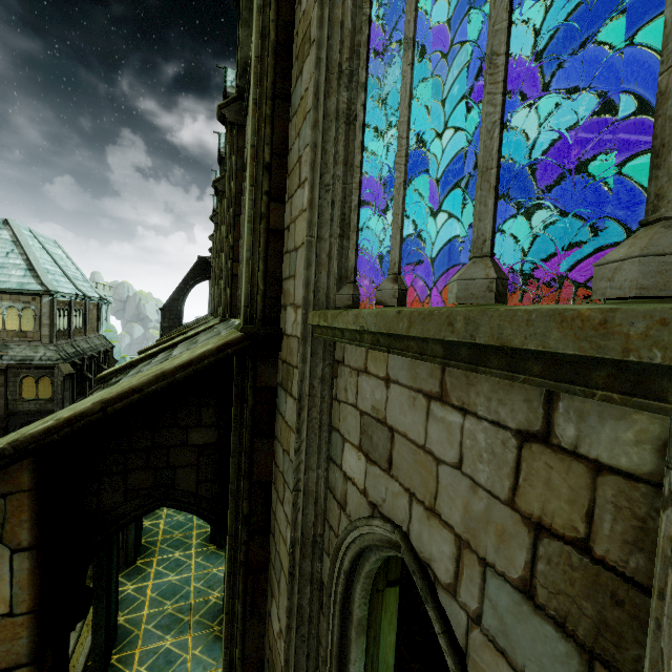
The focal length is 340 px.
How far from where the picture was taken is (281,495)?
428 centimetres

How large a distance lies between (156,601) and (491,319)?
10.9 meters

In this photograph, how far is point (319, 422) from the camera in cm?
368

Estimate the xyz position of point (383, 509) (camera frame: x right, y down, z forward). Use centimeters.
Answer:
(36, 133, 256)

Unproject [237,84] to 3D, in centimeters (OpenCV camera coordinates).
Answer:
(-276, -706, 944)

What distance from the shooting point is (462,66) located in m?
4.45

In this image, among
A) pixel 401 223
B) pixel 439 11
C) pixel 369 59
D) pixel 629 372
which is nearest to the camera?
pixel 629 372

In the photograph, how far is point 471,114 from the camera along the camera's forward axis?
18.0 meters

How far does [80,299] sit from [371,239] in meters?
38.2

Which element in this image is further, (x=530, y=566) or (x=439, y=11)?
(x=439, y=11)

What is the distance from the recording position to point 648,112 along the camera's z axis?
228 inches

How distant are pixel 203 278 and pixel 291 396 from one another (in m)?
36.7

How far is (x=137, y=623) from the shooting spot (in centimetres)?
773

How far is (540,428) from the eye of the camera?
4.70ft

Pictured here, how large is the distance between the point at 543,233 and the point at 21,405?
37201 millimetres

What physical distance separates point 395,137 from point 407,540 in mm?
4155

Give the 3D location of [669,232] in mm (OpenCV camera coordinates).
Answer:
(1049, -326, 1058)

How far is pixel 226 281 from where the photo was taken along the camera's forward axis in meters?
10.2

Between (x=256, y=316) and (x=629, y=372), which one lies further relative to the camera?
(x=256, y=316)

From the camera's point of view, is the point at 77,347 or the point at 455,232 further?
the point at 77,347

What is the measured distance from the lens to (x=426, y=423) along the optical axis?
213cm

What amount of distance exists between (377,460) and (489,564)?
3.74 feet

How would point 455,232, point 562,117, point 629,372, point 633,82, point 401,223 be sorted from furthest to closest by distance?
1. point 455,232
2. point 562,117
3. point 633,82
4. point 401,223
5. point 629,372
